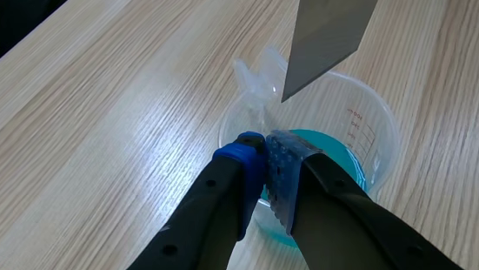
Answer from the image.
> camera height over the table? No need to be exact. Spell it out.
Two hundred forty-two millimetres
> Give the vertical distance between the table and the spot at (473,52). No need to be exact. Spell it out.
Zero millimetres
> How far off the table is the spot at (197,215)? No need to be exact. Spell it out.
One hundred seventy-one millimetres
